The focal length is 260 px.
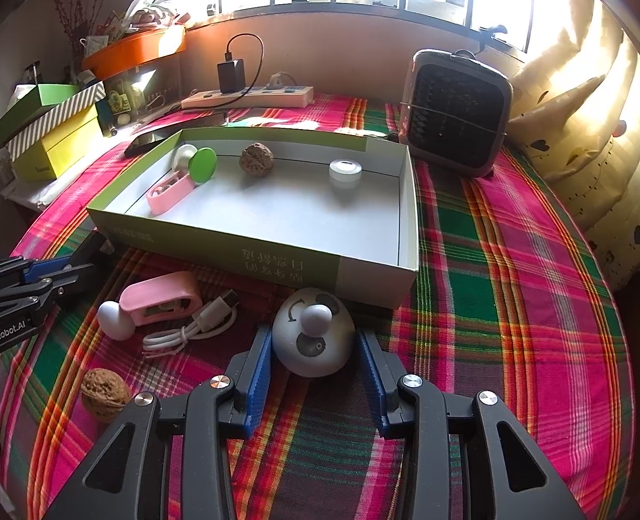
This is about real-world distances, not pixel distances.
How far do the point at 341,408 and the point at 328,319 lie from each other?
45mm

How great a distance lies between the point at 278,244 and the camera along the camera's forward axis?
4.88 inches

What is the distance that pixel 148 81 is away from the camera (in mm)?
396

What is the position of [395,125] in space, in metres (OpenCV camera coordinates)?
(0.118, -0.207, 0.353)

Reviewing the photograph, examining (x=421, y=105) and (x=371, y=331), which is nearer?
(x=371, y=331)

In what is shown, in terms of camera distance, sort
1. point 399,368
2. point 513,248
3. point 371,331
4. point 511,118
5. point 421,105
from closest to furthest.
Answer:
point 399,368 → point 371,331 → point 513,248 → point 421,105 → point 511,118

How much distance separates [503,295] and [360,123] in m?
0.305

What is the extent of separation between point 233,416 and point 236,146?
250mm

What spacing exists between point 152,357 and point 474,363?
0.180m

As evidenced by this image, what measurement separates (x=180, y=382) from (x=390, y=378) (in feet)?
0.336

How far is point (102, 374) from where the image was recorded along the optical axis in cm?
8.4

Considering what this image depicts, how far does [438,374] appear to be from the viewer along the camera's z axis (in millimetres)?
118

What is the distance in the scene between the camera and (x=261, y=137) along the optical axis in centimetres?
23.2

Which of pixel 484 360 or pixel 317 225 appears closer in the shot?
pixel 484 360

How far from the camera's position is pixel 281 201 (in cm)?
20.1

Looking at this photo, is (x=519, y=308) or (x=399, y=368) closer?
(x=399, y=368)

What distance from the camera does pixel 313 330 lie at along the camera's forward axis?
107 mm

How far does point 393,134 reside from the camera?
0.308 m

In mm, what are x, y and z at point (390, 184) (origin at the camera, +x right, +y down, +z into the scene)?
(63, -68, 223)

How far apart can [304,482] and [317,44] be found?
0.647 meters

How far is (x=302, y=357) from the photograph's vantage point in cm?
10.6

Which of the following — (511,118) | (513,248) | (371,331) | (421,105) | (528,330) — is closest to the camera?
(371,331)

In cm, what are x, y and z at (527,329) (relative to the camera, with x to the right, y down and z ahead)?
(14.4, 4.6, 13.3)
